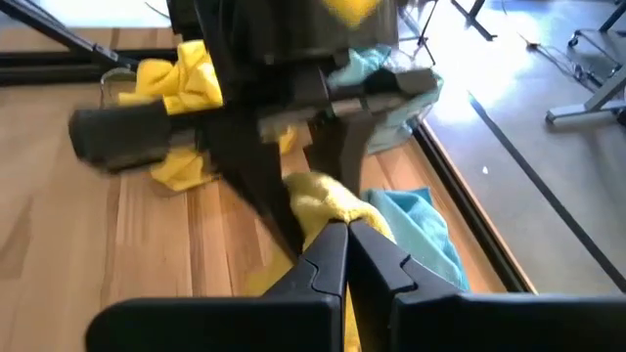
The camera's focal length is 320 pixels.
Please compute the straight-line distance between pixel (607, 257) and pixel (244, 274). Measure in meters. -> 1.92
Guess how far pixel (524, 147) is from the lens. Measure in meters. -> 1.97
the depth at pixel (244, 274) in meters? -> 0.40
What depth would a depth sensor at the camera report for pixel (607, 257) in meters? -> 1.55
